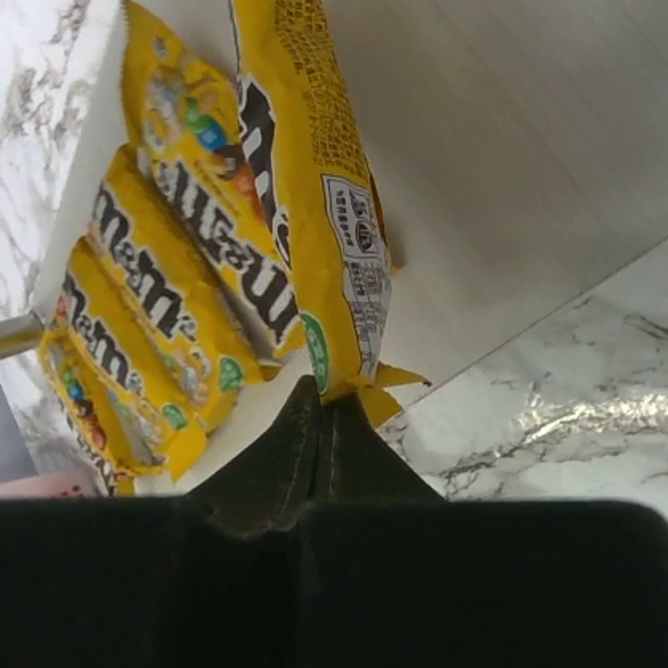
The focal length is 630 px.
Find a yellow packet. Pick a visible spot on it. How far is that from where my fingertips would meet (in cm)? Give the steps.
Where the fingertips would meet: pixel (327, 390), depth ≈ 14.9 cm
Yellow packet: pixel (145, 399), depth ≈ 30.6 cm
Ahead = object depth − fingertip depth = 30.6 − 14.9 = 15.7 cm
Right of the fingertips ≈ -9.6 cm
Down from the fingertips ≈ 2.5 cm
Distance = √(ahead² + right² + down²) = √(15.7² + (-9.6)² + 2.5²) = 18.6 cm
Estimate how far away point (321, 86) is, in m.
0.14
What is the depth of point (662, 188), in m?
0.20
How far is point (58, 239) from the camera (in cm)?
52.7
